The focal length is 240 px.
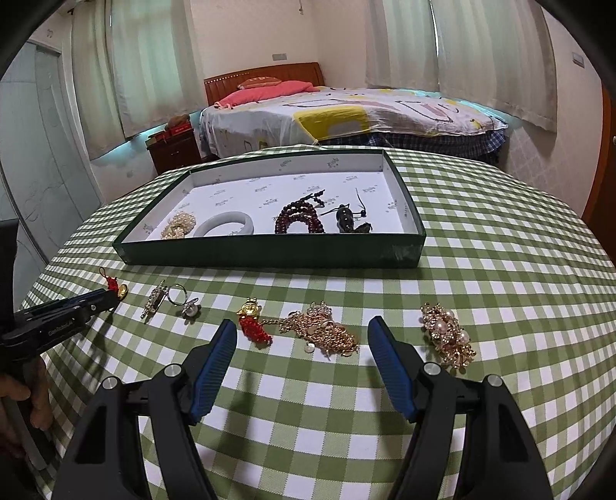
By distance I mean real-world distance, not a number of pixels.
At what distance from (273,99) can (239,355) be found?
1993mm

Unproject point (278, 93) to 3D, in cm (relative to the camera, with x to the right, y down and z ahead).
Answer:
(-19.7, -150.1, 168.0)

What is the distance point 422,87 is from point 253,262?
1.882 m

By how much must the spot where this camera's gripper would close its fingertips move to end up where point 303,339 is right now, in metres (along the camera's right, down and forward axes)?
(0.001, 0.012, 0.019)

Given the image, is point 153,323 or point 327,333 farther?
point 153,323

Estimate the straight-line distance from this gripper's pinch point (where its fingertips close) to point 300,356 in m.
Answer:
0.023

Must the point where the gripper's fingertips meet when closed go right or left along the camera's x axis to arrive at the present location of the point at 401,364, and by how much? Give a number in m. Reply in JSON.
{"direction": "right", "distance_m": 0.037}

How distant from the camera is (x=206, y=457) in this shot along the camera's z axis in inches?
3.66

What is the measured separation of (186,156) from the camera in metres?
1.821

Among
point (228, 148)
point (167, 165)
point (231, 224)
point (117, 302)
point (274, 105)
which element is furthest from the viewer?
point (167, 165)

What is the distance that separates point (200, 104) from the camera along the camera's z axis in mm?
1776

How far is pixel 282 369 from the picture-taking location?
0.439ft

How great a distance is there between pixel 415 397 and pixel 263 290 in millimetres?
140

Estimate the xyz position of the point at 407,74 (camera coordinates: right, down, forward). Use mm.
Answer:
(812, -1449, 1219)

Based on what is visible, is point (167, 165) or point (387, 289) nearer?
point (387, 289)

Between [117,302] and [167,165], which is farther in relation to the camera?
[167,165]

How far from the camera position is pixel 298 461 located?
0.091 m

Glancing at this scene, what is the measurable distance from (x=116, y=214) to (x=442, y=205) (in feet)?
1.956

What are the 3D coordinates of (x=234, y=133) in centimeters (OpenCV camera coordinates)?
(-30.7, -60.6, 94.7)

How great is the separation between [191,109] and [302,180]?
2285 millimetres

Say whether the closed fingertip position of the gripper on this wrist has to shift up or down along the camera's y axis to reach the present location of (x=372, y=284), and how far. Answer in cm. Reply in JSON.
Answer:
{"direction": "up", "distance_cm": 2.1}

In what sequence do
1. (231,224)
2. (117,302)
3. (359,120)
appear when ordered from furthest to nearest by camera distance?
(359,120), (231,224), (117,302)

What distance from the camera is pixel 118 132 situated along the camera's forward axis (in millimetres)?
1473

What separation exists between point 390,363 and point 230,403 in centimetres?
9.6

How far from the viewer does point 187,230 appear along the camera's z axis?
0.262 m

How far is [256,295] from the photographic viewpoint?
7.09 inches

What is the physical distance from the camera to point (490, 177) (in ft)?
0.998
